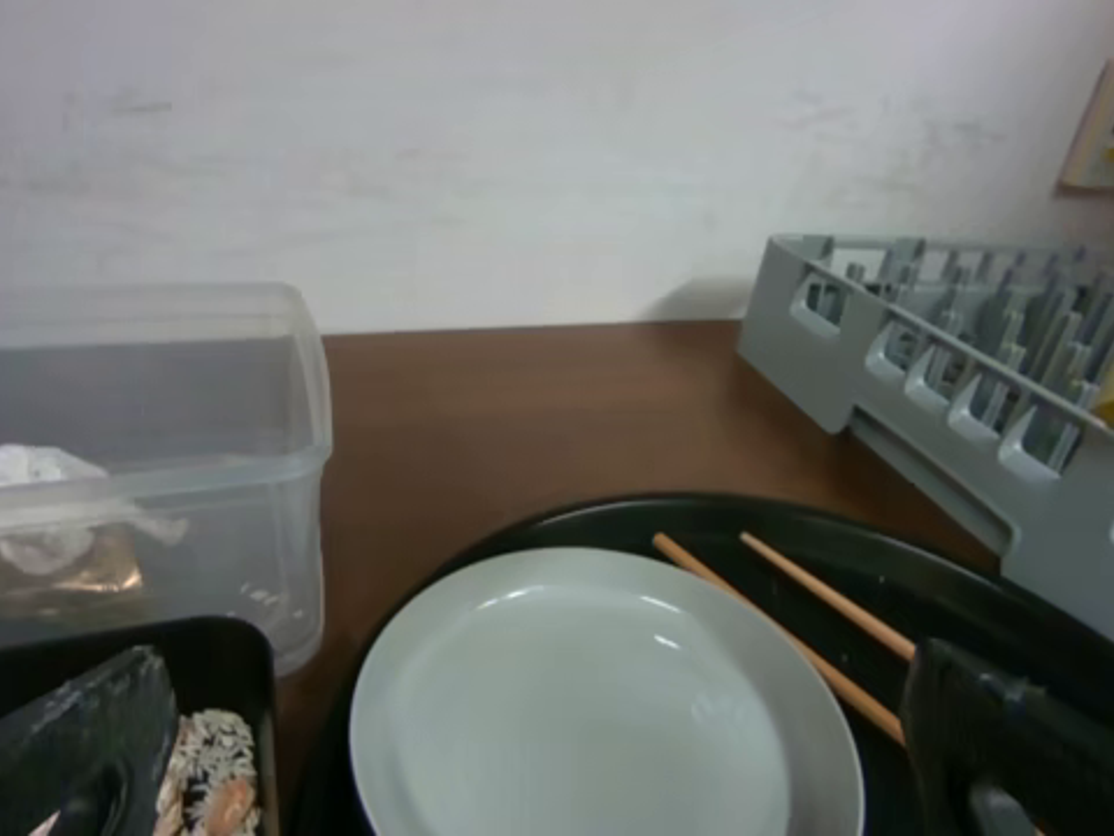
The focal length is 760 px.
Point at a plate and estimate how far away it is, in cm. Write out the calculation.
Pixel: (590, 721)
Endpoints: (353, 692), (832, 692)
Apparent span = 832 - 353 = 479 px
True span ≈ 19.1 cm
Distance = focal length * true span / apparent span = 760 * 19.1 / 479 = 30.3 cm
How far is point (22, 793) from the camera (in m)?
0.068
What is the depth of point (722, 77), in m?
0.617
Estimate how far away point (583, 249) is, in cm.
65.1
